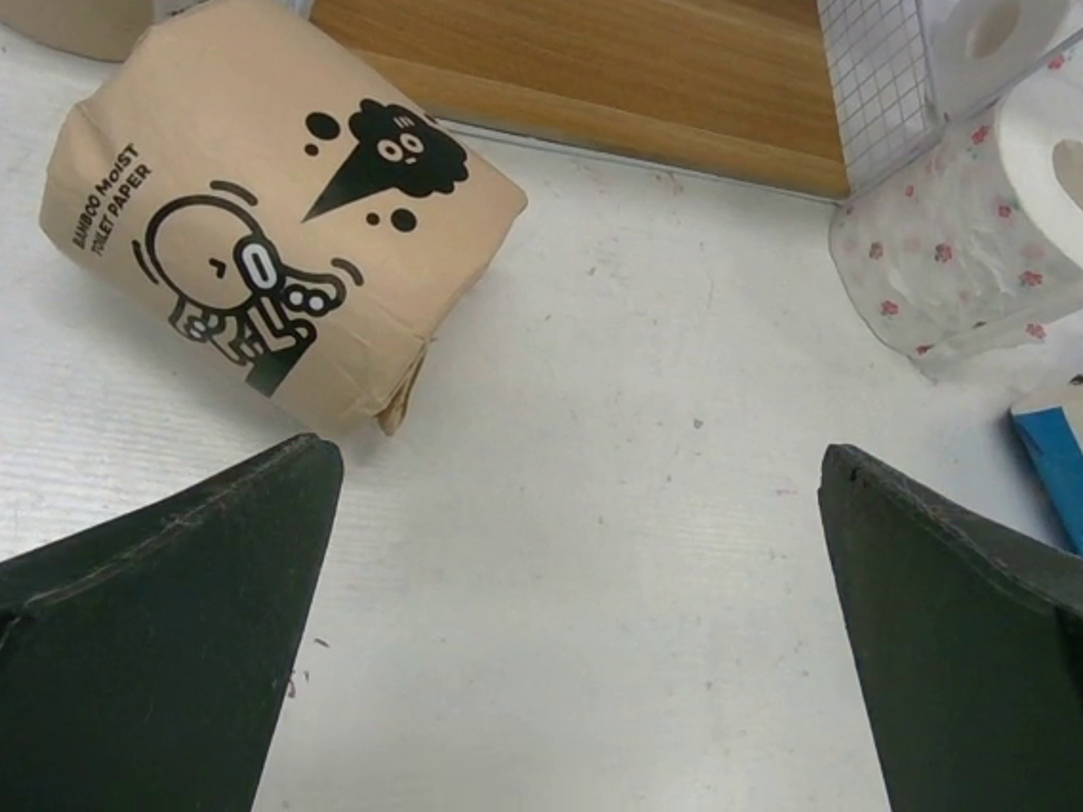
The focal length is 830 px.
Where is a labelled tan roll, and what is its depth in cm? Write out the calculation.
Position in the image: (267, 197)
Opposite edges: (104, 87), (440, 321)
Span in pixels = sqrt((440 - 104)^2 + (321 - 87)^2) = 409 px
Physical span: about 11.1 cm
Distance = focal length * physical span / span in pixels = 830 * 11.1 / 409 = 22.5 cm
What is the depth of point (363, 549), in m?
0.307
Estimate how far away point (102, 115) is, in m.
0.224
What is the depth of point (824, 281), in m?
0.451
